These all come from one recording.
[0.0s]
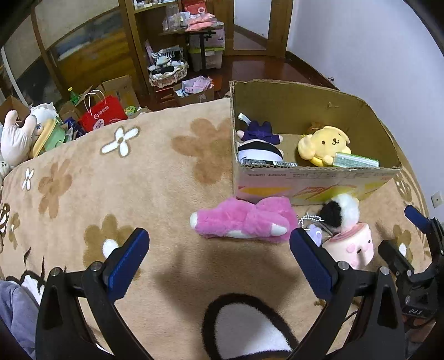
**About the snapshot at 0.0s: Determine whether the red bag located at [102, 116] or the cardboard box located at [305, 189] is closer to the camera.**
the cardboard box

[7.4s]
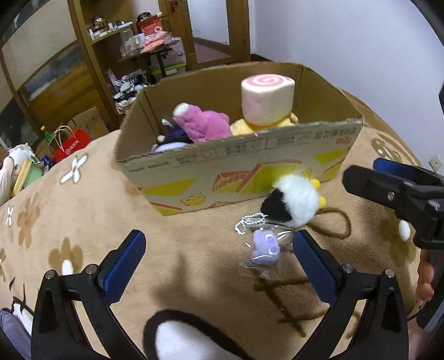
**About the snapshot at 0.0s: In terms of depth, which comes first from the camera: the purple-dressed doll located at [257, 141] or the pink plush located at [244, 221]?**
the pink plush

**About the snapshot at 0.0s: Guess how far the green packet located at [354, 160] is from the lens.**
19cm

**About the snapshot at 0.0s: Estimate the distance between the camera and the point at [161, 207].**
24cm

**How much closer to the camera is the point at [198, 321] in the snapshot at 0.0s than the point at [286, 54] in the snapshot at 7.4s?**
110cm

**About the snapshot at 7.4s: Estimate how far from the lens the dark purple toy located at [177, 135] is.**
23cm

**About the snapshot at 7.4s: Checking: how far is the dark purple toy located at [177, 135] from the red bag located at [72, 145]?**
82cm

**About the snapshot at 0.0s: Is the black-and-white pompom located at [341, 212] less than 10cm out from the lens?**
no

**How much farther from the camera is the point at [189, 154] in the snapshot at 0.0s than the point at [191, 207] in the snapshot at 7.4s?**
8cm

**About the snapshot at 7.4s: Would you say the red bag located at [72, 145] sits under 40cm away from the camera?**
no

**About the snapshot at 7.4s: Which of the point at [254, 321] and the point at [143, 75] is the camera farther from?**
the point at [143, 75]

